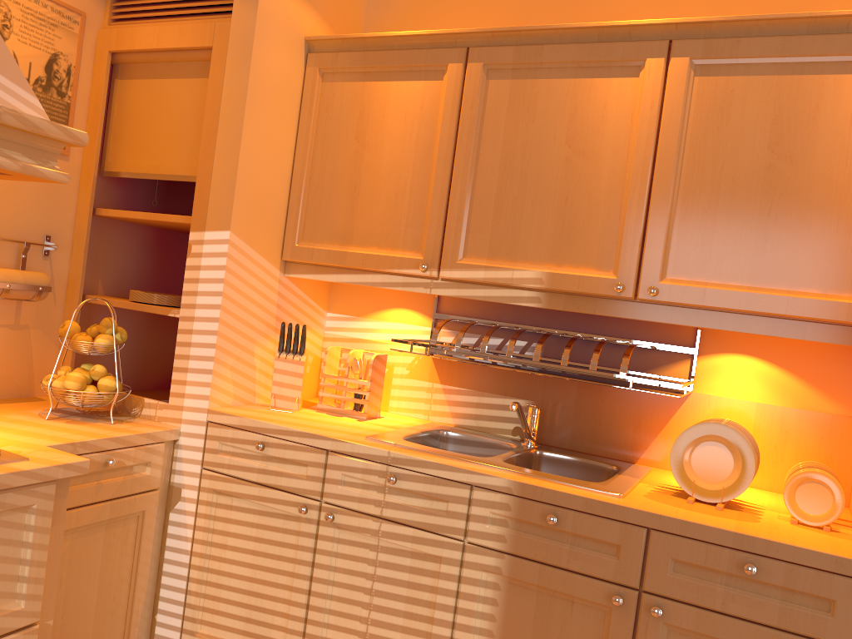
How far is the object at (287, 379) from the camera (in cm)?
249.5
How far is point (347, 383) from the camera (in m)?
2.520
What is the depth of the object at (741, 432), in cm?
196.5
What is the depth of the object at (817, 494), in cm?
178.8
